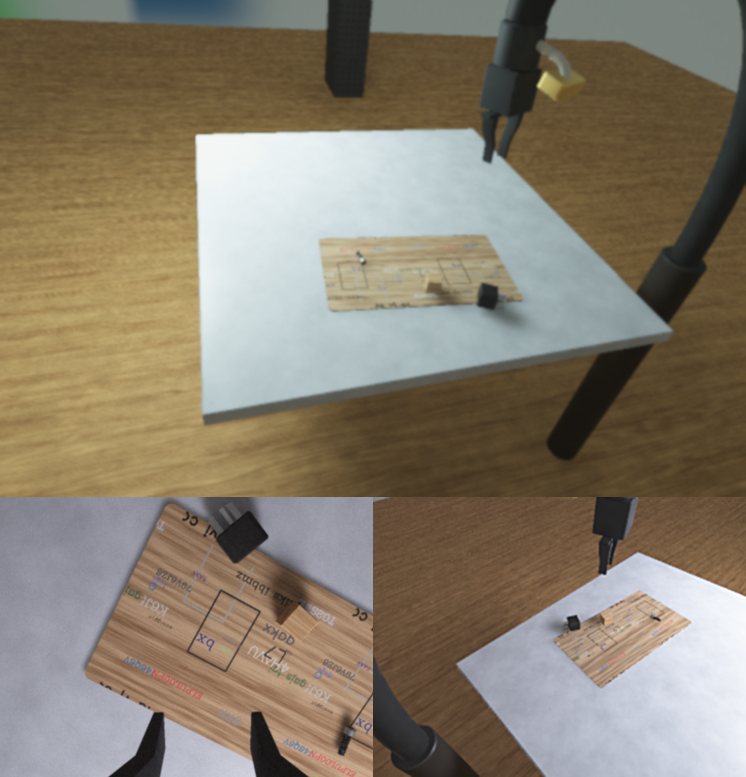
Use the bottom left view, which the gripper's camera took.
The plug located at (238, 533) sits 12.8 in from the camera.
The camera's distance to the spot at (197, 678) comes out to 15.3 in.
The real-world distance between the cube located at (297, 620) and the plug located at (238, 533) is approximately 3.9 in.
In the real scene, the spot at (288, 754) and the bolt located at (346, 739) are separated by 2.5 in, point to point.
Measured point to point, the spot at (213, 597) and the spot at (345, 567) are 5.3 in apart.
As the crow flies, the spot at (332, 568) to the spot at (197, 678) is 7.1 in.
